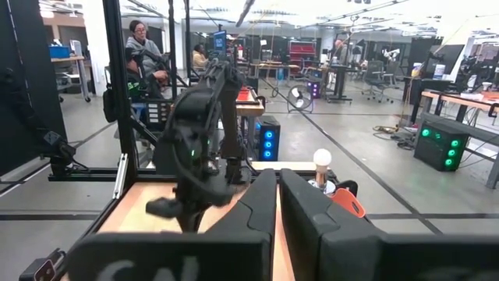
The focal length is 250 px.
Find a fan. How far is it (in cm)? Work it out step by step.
Position in the image: (299, 94)
Opposite edges: (300, 85), (300, 110)
Apparent size = 110 - 85 = 25 px
Actual size ~ 54.6 cm
Distance = focal length * actual size / apparent size = 250 * 54.6 / 25 = 546.0 cm
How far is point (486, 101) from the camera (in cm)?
268.4
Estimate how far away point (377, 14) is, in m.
4.894
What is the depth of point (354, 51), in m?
5.250
